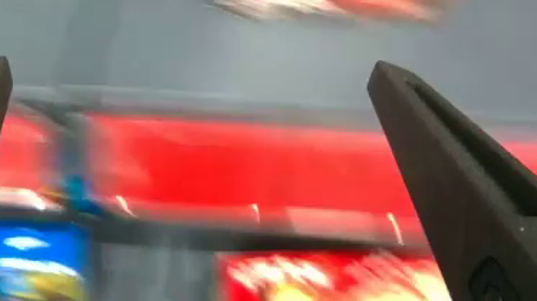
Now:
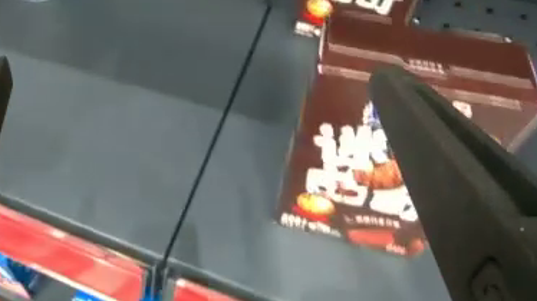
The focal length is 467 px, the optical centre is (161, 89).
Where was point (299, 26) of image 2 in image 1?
out of view
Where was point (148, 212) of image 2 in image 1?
[20, 36]
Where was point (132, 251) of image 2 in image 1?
hidden
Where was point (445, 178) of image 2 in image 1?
on the gripper
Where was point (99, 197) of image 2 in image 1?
out of view
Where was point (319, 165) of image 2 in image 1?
out of view
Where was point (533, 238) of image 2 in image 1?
on the gripper
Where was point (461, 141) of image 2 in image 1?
on the gripper
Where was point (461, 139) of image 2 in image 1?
on the gripper
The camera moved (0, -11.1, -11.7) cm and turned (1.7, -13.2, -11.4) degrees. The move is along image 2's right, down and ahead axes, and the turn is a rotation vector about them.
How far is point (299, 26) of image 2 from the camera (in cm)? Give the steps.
Same point in image 1: out of view, so can't triangulate
Depth ≈ 42.5 cm
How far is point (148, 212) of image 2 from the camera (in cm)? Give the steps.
Same point in image 1: (20, 36)
Lens distortion: small
Without the rotation = (20, 36) rotated by (-1.7, 13.2, 11.4) degrees = (142, 36)
Parallax in y = 36 - 212 = -176 px
Pixels from centre = 36 - 89 = -53 px
Depth = (focal length · move down - pixels from centre · move ahead) / parallax = (467 · (-11.1) - (-53) · (-11.7)) / (-176) = (-5183.7 - 620.1) / (-176) = -5803.8 / (-176) = 33.0 cm
